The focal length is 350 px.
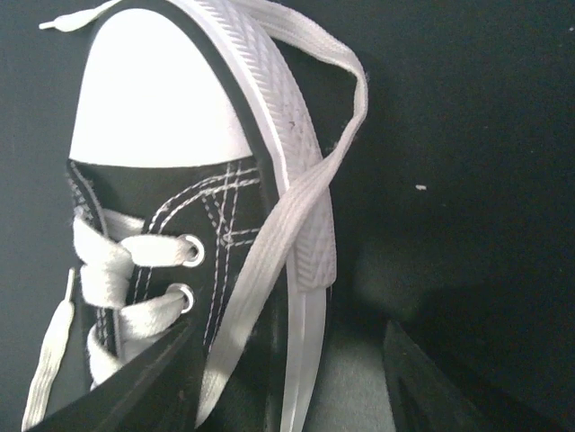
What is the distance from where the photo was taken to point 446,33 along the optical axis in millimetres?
94

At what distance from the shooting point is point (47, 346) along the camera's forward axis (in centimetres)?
18.3

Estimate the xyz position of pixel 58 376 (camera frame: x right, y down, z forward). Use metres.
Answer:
(-0.122, 0.086, 0.188)

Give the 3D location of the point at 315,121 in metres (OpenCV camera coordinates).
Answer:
(0.010, -0.030, 0.113)

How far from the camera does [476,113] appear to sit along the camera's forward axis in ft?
0.299

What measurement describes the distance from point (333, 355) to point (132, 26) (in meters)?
0.114

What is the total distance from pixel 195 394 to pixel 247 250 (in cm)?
3.8

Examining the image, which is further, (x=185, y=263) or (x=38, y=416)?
(x=38, y=416)

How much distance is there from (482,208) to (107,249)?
10.1cm

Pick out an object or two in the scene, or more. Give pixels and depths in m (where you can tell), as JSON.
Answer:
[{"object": "lace strand", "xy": [270, 234]}, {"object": "sneaker", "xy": [163, 118], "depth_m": 0.094}]

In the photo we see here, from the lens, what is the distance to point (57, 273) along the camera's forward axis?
7.27 inches

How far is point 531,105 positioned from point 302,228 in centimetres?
6.4

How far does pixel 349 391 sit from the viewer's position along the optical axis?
110 millimetres

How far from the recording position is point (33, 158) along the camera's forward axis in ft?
0.632

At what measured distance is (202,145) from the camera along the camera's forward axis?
3.58 inches

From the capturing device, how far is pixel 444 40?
94 mm

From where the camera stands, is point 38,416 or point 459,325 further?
point 38,416

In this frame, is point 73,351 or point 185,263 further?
point 73,351
